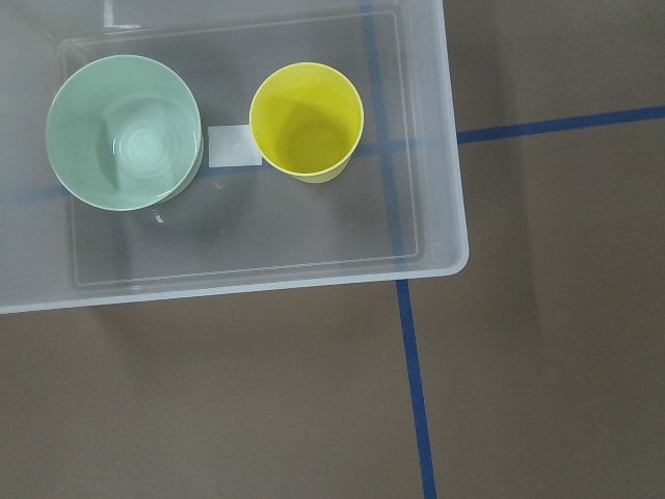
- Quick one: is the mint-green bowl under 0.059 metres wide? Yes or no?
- No
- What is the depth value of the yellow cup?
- Close to 0.390 metres.
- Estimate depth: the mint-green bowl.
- 0.414 metres.
